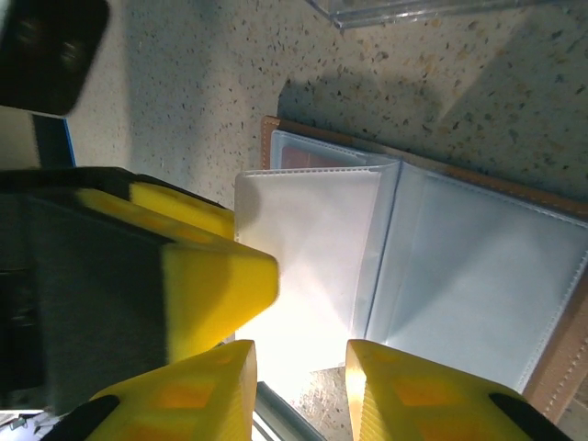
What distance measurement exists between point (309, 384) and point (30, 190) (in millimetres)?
192

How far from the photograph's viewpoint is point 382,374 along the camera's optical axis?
0.230 ft

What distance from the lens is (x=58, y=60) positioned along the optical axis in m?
0.114

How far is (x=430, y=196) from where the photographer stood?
12.5cm

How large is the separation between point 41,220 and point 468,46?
13.2 centimetres

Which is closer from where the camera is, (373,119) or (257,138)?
(373,119)

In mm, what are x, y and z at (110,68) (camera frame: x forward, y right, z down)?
(349, -181, -152)

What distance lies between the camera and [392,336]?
0.152 metres

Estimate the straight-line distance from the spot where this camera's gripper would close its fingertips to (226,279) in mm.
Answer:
29

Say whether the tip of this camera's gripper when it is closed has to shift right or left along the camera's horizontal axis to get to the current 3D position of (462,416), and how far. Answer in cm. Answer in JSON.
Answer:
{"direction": "right", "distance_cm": 2.5}

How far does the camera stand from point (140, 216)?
99 millimetres

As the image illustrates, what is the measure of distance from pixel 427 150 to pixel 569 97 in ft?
0.144

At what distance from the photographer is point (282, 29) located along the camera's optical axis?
0.170 m

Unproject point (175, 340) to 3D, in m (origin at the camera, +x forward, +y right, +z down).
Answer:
(0.091, -0.030, 0.029)

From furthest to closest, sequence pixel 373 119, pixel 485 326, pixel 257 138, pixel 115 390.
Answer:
pixel 257 138, pixel 373 119, pixel 485 326, pixel 115 390

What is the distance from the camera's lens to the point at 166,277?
0.087 metres

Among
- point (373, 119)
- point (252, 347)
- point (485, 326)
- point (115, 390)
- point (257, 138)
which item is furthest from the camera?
point (257, 138)

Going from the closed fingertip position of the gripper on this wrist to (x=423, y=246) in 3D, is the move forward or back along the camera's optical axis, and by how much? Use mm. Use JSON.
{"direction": "forward", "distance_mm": 38}

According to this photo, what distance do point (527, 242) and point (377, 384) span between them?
7.1 cm

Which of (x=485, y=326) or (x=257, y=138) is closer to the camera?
(x=485, y=326)

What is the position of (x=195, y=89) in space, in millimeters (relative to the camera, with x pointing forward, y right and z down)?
(242, -68, -91)

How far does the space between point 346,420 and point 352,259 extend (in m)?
0.117

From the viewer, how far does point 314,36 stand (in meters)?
0.157

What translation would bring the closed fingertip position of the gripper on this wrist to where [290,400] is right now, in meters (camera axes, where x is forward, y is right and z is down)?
(0.156, -0.005, 0.088)

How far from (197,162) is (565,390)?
0.238 metres

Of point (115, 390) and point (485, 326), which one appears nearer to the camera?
point (115, 390)

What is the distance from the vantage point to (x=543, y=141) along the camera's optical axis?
10.5cm
